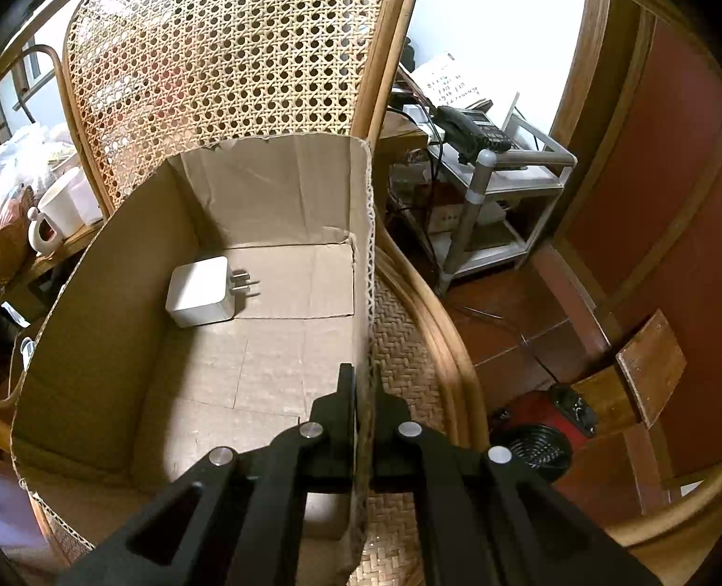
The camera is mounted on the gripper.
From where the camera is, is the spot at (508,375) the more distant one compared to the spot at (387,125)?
yes

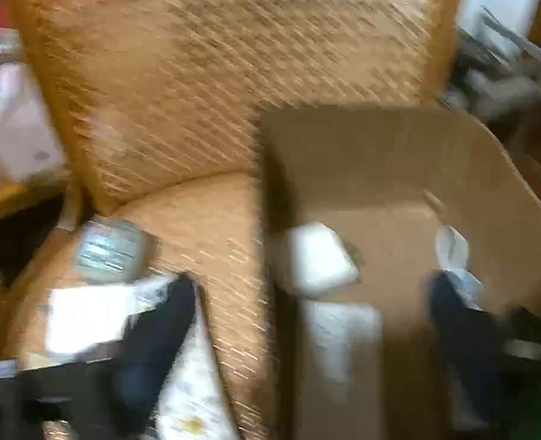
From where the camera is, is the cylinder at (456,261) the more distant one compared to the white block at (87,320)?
yes

